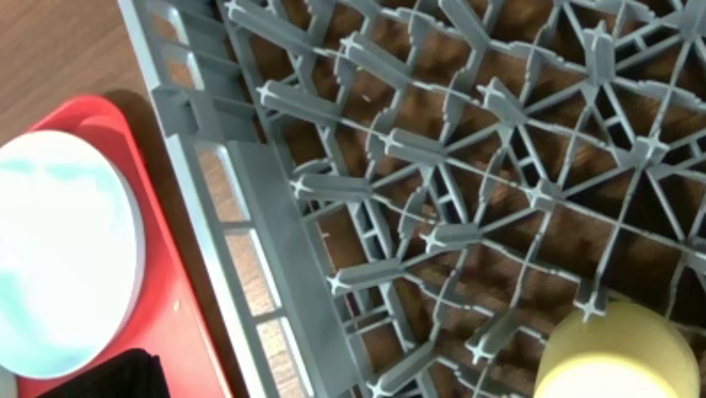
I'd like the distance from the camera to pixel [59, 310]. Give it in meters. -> In this image, the depth of pixel [59, 310] is roughly 0.484 m.
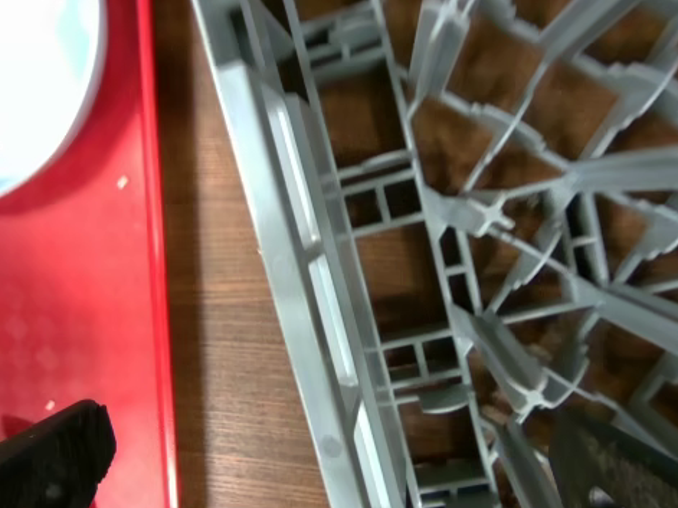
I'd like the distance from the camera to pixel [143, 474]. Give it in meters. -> In this image, the depth of pixel [143, 474] is roughly 0.253 m.
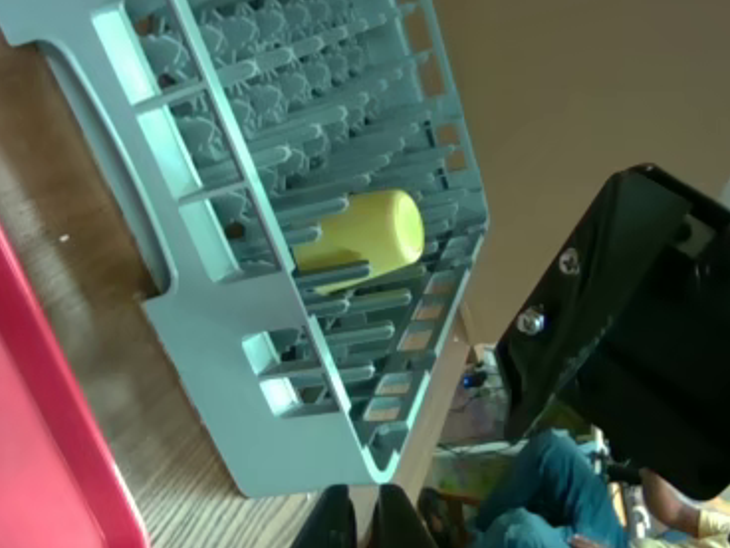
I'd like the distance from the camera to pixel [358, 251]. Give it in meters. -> In this image, the depth of pixel [358, 251] is roughly 0.460 m.
